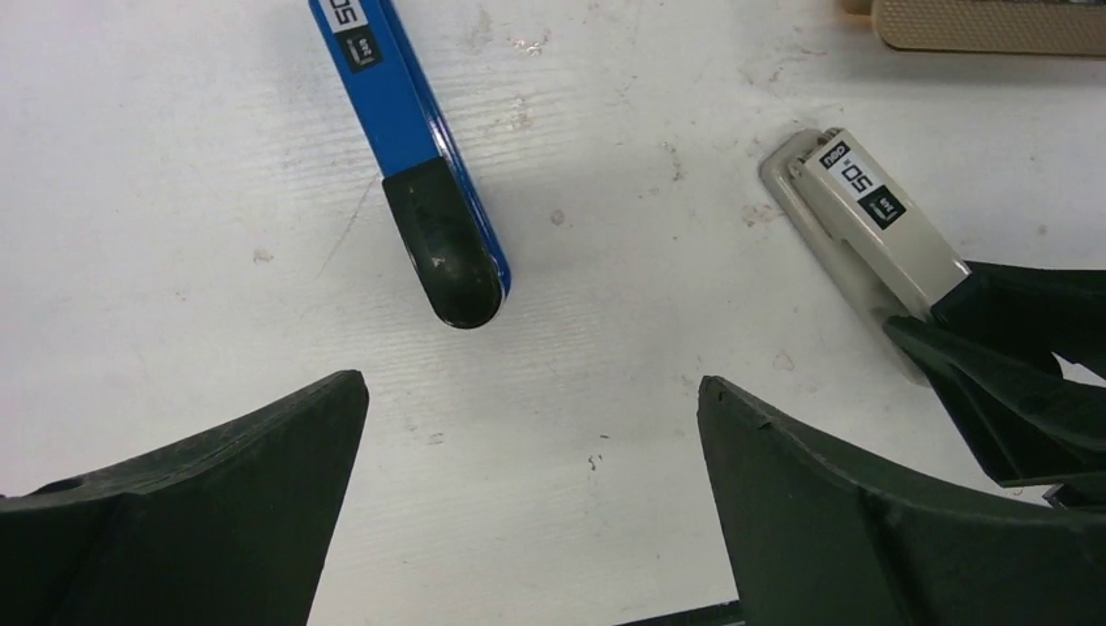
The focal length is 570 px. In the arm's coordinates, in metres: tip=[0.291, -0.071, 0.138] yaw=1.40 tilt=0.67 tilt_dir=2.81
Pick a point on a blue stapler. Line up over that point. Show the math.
Blue stapler: pixel (416, 145)
Where the gripper would land: (508, 295)
Offset right in the picture ≈ -0.036 m
Offset up in the picture ≈ 0.066 m
Picture right, in the arm's axes = (cos(yaw), sin(yaw)) = (cos(1.40), sin(1.40)) = (0.170, 0.985)
Picture up, in the arm's axes = (-sin(yaw), cos(yaw)) = (-0.985, 0.170)
Move = offset right * picture right + offset up * picture up = -0.036 * (0.170, 0.985) + 0.066 * (-0.985, 0.170) = (-0.071, -0.024) m
New position = tip + move = (0.291, -0.071) + (-0.071, -0.024) = (0.220, -0.095) m
Distance to move = sqrt((-0.071)^2 + (-0.024)^2) = 0.075 m
Lined up to begin with (within 0.02 m)? 0.075 >= 0.02, so no
